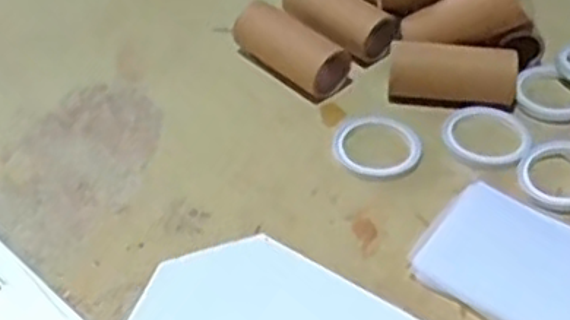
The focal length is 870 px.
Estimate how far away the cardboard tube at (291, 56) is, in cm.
52.1
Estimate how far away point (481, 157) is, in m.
0.48
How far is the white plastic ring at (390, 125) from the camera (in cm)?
47.9
